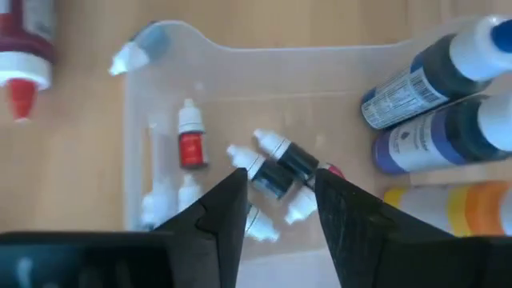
Which side of the small red-labelled bottle at (27, 15), left or right, should a spoon go if it must sit between the small red-labelled bottle at (27, 15) and the small dark bottle at (459, 135) in the picture?
=> right
If a tool sweeps the small red-labelled bottle at (27, 15) rightward in the camera image, does the small red-labelled bottle at (27, 15) get closer to the small dark bottle at (459, 135)?
=> yes
Pushing a blind up over this picture from the bottom, which disappears first: the small dark bottle at (459, 135) or the small red-labelled bottle at (27, 15)?
=> the small dark bottle
